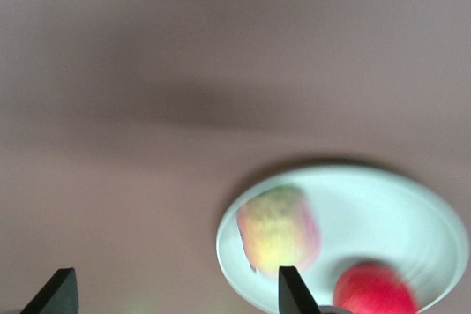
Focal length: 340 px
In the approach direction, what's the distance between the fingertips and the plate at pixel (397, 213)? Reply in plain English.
Roughly 5.9 inches.

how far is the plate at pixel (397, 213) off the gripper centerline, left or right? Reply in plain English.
7.7 inches right, more or less.

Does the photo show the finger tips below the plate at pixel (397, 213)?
Yes.

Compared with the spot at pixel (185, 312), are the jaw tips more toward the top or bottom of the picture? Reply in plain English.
The jaw tips are closer to the top edge than the spot at pixel (185, 312).

